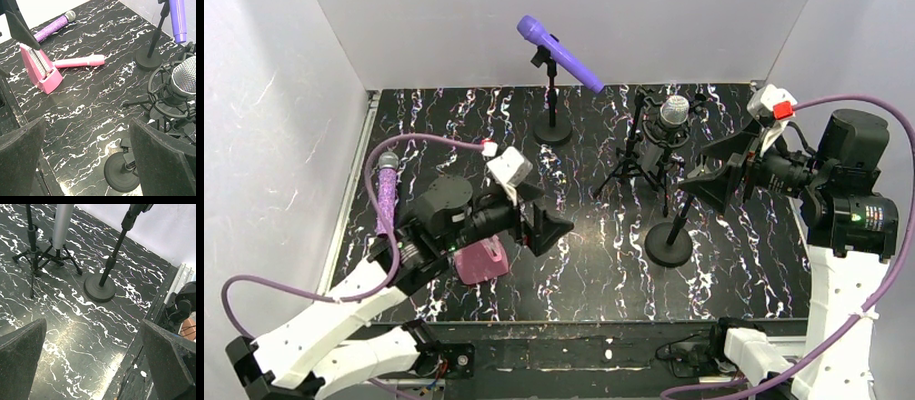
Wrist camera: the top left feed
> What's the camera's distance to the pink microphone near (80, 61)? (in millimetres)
645mm
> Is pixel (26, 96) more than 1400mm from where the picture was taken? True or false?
false
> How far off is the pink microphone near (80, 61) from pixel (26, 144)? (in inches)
22.5in
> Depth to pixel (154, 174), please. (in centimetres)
9.3cm
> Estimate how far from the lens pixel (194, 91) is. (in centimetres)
22.1cm
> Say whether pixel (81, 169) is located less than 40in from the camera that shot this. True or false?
true
